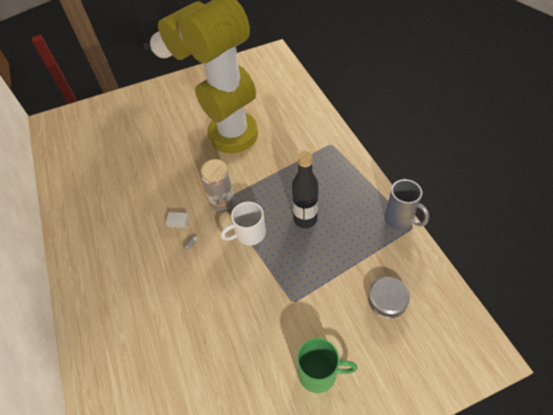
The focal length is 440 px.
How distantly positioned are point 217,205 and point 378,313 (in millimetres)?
460

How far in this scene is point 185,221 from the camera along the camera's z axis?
1098 millimetres

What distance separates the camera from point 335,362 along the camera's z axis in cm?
85.3

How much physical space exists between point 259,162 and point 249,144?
6.1cm

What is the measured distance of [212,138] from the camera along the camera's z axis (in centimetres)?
123.5

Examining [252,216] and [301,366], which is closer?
[301,366]

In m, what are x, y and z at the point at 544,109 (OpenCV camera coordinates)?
(1.511, -0.552, 2.482)

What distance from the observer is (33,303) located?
2.986 feet

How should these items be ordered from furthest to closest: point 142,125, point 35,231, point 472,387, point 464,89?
point 464,89 > point 142,125 > point 35,231 > point 472,387

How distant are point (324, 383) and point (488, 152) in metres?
1.93

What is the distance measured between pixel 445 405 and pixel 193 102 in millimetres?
1061

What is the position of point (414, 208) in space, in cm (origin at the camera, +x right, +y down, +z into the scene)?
(31.4, 0.3, 100.5)

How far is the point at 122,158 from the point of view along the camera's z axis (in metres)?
1.26

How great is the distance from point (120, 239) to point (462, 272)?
1483 millimetres

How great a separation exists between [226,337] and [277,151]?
21.19 inches

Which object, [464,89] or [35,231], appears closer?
[35,231]

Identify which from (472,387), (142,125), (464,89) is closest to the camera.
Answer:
(472,387)

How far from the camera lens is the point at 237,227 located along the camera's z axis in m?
1.02

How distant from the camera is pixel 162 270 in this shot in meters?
1.04

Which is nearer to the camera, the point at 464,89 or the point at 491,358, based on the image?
the point at 491,358

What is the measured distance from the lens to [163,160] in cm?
124.3

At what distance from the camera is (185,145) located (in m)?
1.27

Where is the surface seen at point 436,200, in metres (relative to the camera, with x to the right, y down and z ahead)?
(0.787, -0.036, 2.166)
